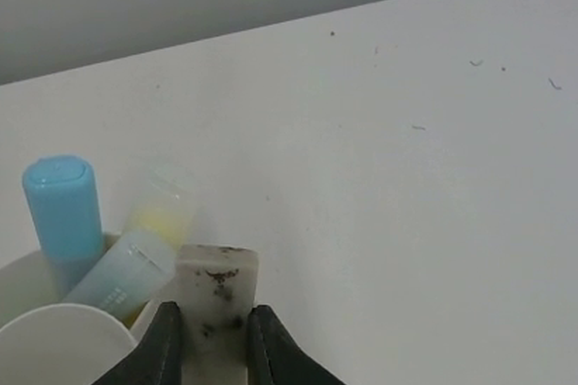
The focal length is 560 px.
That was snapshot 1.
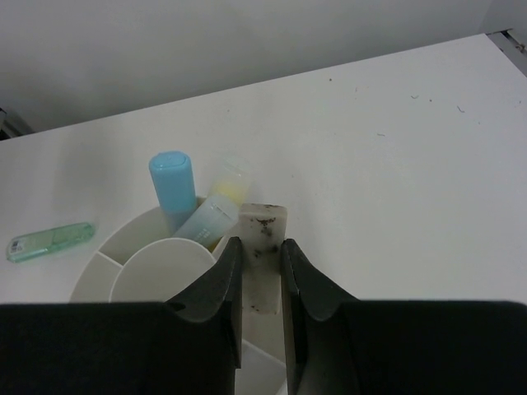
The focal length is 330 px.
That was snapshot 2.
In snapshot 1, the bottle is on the left.
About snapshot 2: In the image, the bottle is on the left.
